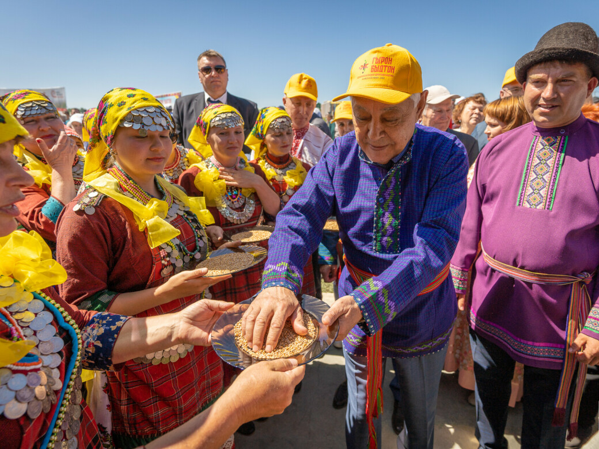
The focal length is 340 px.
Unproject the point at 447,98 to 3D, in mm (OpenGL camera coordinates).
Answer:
(1885, 1605, -4223)

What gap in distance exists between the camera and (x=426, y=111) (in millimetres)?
4579

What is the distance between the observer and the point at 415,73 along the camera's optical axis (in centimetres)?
161

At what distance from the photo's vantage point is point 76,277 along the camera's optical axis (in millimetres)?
1596

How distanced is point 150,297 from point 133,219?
0.42 m

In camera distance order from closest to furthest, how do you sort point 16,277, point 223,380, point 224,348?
point 16,277 < point 224,348 < point 223,380

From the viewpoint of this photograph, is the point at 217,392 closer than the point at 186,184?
Yes

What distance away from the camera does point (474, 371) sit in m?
2.26

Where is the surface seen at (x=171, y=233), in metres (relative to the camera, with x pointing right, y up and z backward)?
(-0.68, -0.05, -1.83)

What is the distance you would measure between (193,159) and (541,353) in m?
4.03

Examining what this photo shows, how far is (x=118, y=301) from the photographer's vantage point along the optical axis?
1691 mm

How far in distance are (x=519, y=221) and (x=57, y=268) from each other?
2241 mm

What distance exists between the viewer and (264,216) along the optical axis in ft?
10.7

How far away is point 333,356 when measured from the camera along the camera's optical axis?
381 centimetres

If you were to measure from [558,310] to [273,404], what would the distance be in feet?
5.50

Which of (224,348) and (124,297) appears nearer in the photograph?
(224,348)

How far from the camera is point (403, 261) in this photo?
1.52m

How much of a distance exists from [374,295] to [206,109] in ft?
8.70

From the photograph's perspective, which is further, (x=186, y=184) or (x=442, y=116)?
(x=442, y=116)

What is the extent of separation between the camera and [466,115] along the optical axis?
17.0 ft

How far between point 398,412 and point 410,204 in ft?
6.78

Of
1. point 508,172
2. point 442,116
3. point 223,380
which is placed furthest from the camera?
point 442,116

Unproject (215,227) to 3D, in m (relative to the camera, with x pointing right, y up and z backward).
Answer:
(-0.69, -0.02, -2.80)
